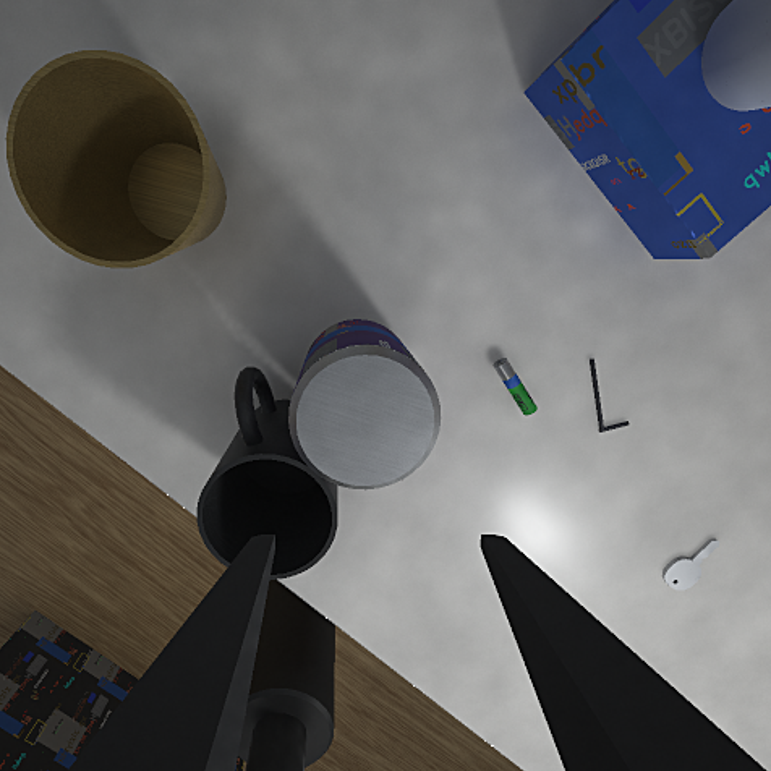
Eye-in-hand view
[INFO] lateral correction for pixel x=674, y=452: right
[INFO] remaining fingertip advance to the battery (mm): 200
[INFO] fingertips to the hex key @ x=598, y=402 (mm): 273
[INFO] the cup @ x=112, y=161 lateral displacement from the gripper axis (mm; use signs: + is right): -143
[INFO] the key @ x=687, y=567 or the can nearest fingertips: can
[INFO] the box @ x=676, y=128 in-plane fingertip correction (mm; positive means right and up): +168, +135
